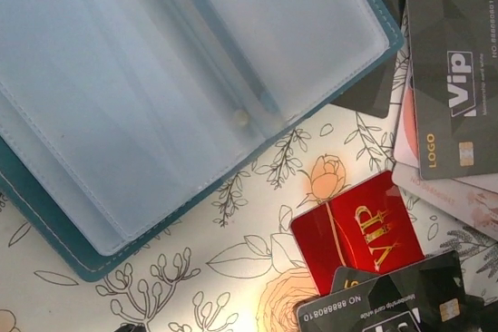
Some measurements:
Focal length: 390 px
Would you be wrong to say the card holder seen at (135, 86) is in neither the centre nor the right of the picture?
No
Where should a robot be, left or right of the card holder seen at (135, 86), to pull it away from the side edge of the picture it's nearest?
Right
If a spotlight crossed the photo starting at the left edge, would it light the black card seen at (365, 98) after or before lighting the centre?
After
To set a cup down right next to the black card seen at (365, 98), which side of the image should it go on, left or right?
Right
